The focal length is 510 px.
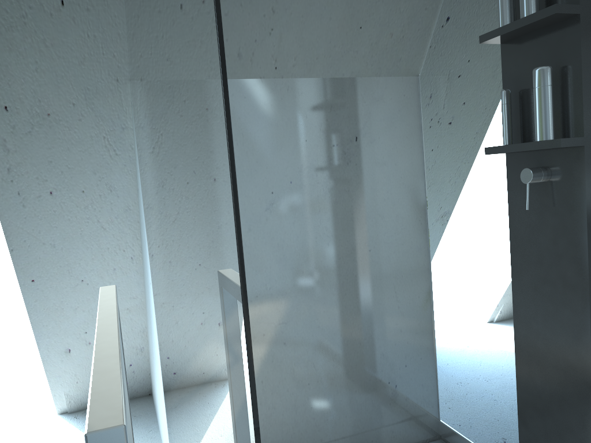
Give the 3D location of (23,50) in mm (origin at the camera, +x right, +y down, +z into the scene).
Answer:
(-731, -461, 1378)

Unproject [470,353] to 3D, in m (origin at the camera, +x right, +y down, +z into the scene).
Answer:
(0.60, 0.45, 1.75)

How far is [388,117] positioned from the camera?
72.0 inches

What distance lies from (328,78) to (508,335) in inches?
39.8

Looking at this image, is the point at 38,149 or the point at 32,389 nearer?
the point at 38,149

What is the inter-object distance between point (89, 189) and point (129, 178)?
136 millimetres

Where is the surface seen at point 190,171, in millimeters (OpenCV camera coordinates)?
(-122, -59, 595)

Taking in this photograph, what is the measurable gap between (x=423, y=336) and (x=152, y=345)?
1.03 metres

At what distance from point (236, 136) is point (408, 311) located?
897 mm

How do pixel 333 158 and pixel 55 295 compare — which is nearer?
pixel 333 158

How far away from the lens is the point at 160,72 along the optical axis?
775 mm

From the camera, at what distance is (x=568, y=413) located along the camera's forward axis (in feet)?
4.28

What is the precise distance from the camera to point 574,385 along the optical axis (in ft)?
4.19

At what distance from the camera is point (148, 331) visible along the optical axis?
7.30 feet

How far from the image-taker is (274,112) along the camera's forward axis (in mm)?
1683

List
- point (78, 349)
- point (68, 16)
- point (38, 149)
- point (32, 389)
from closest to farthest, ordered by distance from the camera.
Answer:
point (68, 16) < point (38, 149) < point (78, 349) < point (32, 389)

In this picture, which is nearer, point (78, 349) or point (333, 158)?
point (333, 158)

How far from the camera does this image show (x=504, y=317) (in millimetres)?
1577

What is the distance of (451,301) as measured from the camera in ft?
5.97

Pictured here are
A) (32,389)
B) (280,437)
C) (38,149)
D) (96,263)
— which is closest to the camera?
(38,149)

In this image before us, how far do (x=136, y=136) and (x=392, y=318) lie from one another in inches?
42.8

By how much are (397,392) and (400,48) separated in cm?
124

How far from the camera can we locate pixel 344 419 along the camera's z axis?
1.83 m
